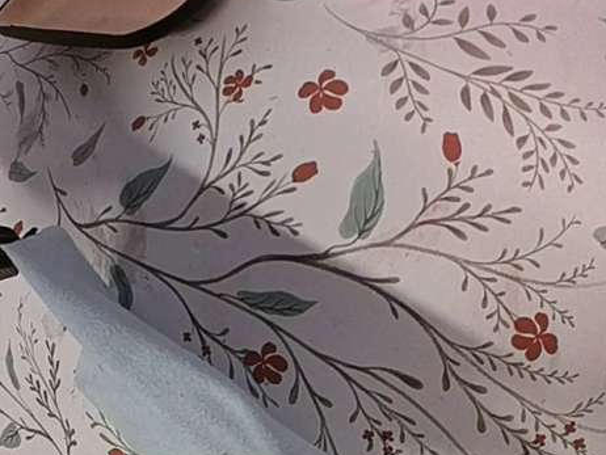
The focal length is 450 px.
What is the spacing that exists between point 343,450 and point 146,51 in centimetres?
18.4

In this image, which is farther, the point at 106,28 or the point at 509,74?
the point at 106,28

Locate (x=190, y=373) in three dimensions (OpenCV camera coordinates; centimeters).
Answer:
(-2.7, 3.5, 10.1)

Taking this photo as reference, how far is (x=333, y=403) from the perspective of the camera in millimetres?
137

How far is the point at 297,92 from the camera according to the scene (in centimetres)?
15.5

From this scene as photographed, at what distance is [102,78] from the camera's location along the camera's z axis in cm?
19.7

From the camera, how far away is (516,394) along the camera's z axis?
0.382 ft

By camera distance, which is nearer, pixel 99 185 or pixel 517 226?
pixel 517 226

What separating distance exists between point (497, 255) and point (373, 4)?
0.097 meters

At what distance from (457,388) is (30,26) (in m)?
0.239

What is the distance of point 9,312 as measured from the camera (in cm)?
20.8

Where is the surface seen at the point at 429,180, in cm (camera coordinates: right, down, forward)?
(3.9, -1.5, 13.4)

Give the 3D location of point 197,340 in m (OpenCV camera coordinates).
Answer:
(-0.039, 0.042, 0.159)

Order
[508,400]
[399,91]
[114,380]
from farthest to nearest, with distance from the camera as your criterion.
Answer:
1. [114,380]
2. [399,91]
3. [508,400]

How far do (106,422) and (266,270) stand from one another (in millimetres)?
106

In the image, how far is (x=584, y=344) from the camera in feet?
0.364

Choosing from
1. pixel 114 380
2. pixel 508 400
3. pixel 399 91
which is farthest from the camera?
pixel 114 380

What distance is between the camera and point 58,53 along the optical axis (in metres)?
0.216

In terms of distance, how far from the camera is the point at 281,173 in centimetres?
15.4

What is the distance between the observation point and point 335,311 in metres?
0.141

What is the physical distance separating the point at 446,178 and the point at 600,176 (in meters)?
0.049

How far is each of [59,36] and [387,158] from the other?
154 mm

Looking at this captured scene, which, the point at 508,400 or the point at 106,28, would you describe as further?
the point at 106,28
